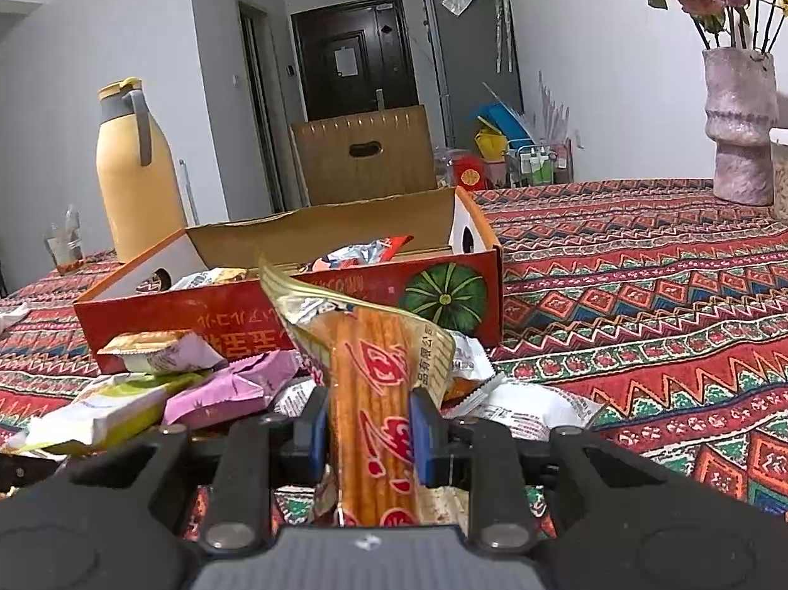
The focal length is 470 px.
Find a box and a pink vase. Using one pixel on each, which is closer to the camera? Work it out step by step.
Box: pixel (360, 156), depth ≈ 128.8 cm
Pink vase: pixel (740, 108), depth ≈ 47.5 cm
Compare the depths: 47.5 < 128.8
Closer to the camera: pink vase
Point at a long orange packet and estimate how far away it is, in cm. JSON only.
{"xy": [373, 352], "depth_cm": 13.4}
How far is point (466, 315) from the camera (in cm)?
29.8
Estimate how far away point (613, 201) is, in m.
0.617
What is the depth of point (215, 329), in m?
0.313
